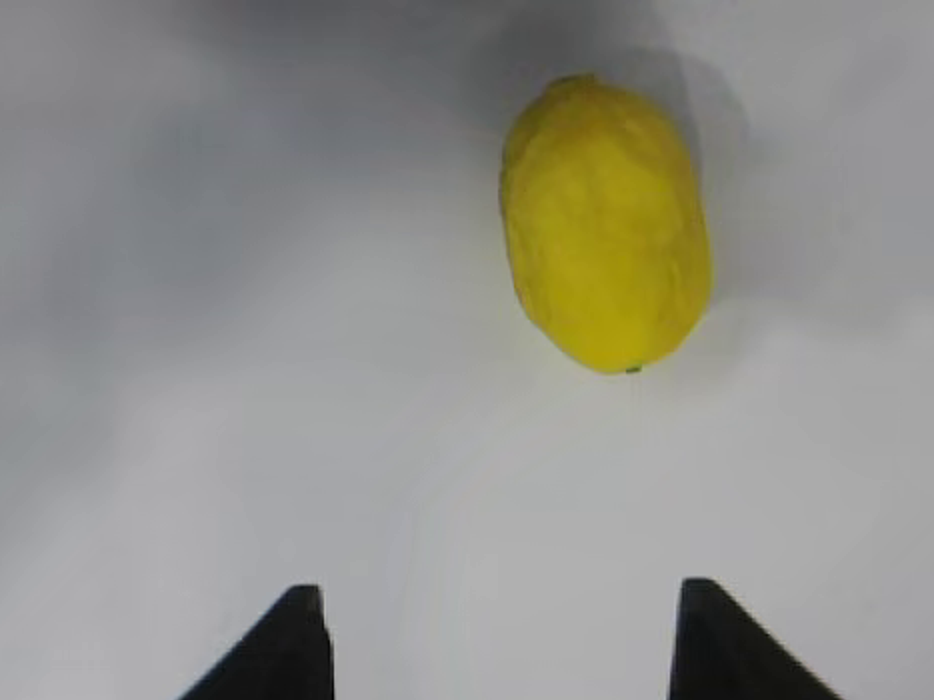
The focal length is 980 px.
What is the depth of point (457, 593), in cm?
27.3
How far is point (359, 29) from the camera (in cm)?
26.7
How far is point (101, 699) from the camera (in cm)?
28.3
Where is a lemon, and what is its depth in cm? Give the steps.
Location: (603, 201)
Opposite edges: (577, 77), (631, 370)
Size in pixels = √((631 - 577)² + (370 - 77)²) = 298 px
Physical size ≈ 7.3 cm
Distance from the camera = focal length × physical size / size in pixels = 980 × 7.3 / 298 = 24.0 cm
